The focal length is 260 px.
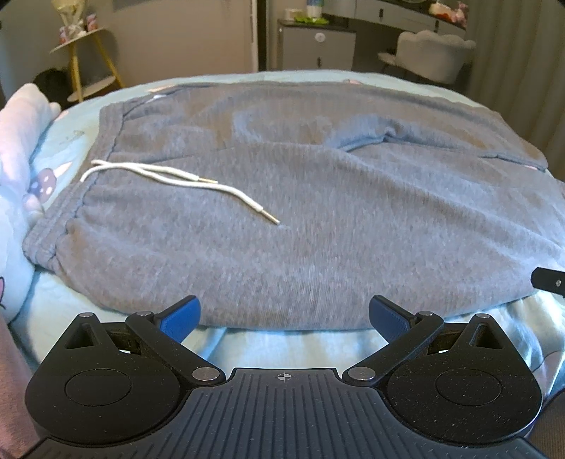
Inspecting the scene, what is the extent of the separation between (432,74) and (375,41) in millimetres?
379

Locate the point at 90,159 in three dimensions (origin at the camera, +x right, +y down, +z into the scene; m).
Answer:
(-0.277, -0.110, 0.291)

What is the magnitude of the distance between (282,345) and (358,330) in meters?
0.058

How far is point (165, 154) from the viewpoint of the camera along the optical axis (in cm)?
27.9

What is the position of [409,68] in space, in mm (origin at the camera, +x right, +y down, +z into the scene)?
(659, -907, 1117)

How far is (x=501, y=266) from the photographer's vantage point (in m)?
0.214

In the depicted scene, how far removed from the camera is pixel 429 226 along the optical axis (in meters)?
0.250

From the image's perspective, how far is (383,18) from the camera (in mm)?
1017

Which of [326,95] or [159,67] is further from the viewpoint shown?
[159,67]

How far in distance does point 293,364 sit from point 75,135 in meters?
0.539

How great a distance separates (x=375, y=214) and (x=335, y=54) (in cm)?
134.4

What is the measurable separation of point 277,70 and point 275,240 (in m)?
1.396

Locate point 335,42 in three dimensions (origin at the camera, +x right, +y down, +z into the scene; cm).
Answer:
(26.0, -103.2, 112.5)

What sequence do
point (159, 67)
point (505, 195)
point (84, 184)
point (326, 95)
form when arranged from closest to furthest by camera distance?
point (84, 184) → point (505, 195) → point (326, 95) → point (159, 67)

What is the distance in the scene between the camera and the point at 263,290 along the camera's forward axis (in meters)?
0.188

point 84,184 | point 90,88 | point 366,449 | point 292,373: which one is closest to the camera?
point 366,449

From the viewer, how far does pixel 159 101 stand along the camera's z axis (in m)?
0.361

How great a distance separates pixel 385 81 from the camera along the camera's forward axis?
52.3cm

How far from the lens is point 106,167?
265 mm

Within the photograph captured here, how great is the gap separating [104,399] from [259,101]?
407 millimetres

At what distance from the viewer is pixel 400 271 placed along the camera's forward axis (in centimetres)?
21.6

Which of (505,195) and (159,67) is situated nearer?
(505,195)

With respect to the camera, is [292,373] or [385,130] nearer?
[292,373]
